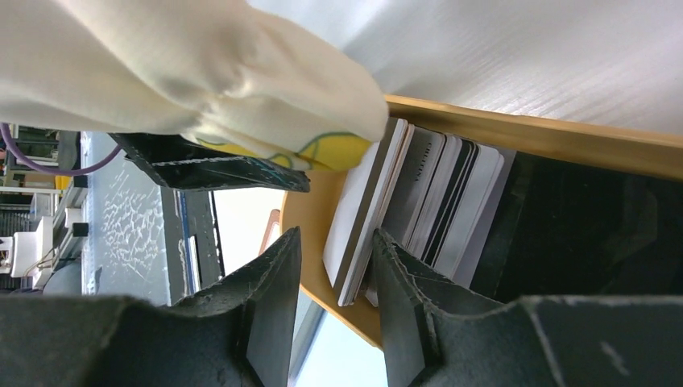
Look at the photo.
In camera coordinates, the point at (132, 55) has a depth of 8 cm.
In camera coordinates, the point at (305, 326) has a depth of 23 cm.
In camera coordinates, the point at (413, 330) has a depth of 7 cm.
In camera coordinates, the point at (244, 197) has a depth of 30 cm.
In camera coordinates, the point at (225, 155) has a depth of 18 cm.
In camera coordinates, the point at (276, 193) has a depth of 27 cm.
